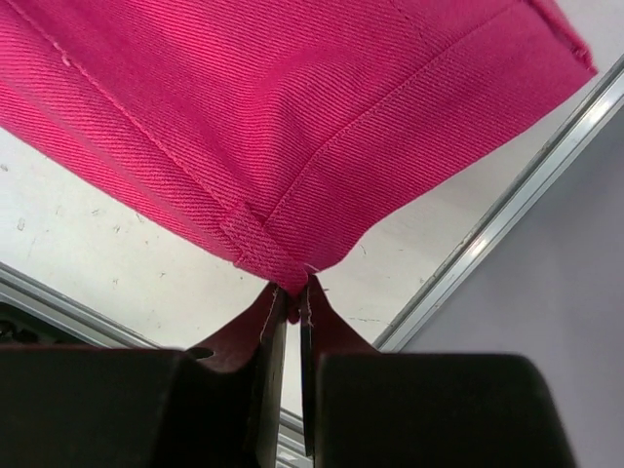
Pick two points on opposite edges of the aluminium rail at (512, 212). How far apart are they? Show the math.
Actual size ≈ 1.9 cm
Edges: (498, 200), (520, 219)
Size in pixels = √((520 − 498)² + (219 − 200)²) = 29 px
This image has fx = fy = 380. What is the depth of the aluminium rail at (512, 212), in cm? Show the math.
Depth = focal length × actual size ÷ size in pixels = 380 × 1.9 ÷ 29 = 24.9 cm
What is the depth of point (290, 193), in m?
0.126
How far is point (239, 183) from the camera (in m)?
0.124
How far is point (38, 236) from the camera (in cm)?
33.1
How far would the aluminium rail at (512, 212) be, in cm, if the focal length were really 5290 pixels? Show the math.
Depth = focal length × actual size ÷ size in pixels = 5290 × 1.9 ÷ 29 = 346.6 cm
